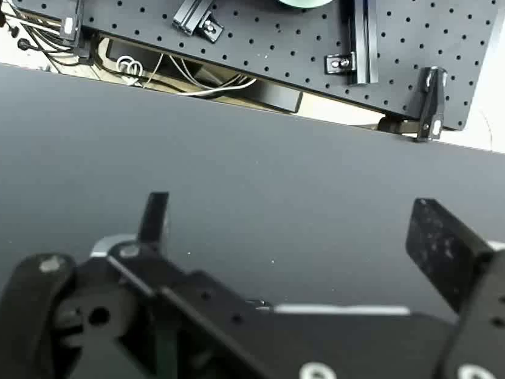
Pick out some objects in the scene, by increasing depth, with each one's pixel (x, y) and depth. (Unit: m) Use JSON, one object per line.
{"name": "black clamp", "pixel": [429, 126], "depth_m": 0.621}
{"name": "white cable", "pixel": [126, 64], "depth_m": 1.274}

